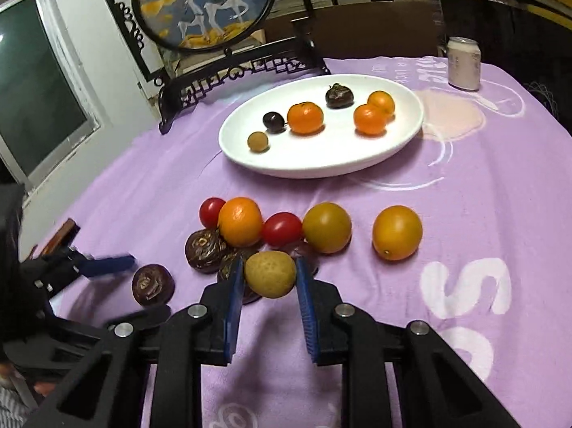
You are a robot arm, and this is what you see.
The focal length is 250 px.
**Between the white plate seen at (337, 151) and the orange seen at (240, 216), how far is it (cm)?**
13.3cm

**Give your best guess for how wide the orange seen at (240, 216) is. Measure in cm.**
3.5cm

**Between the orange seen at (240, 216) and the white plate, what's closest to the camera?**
the orange

